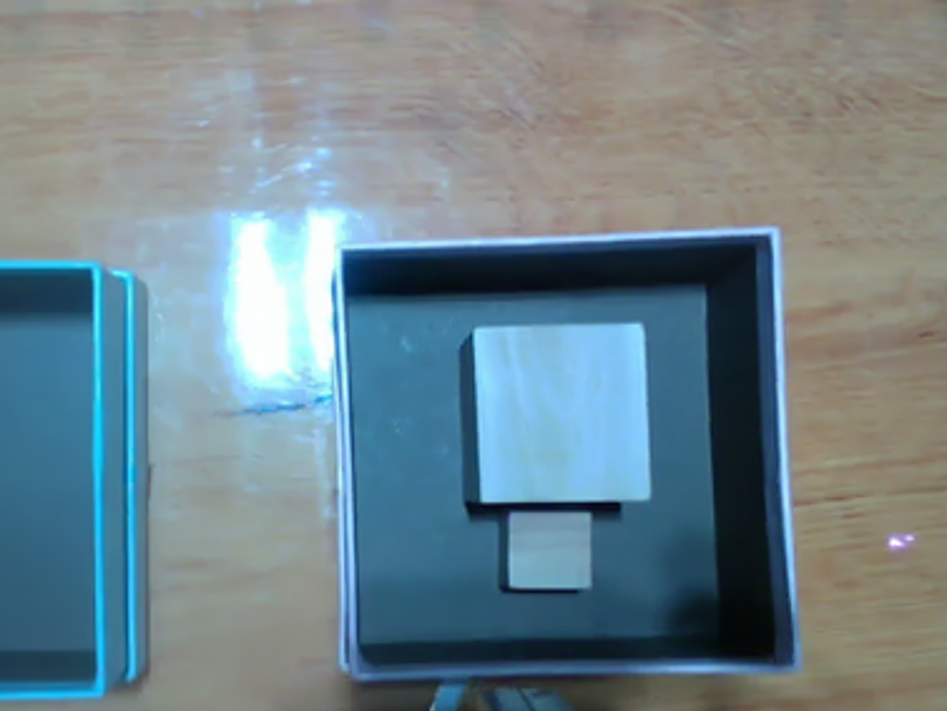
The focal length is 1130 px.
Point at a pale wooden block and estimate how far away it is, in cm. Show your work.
Pixel: (558, 375)
Opposite edges: (558, 325), (558, 501)
Apparent size = 501 − 325 = 176 px
True size ≈ 5.9 cm
Depth = focal length × true size ÷ apparent size = 1130 × 5.9 ÷ 176 = 37.9 cm
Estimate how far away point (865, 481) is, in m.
0.452
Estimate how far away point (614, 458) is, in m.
0.383
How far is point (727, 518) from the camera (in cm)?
43.1
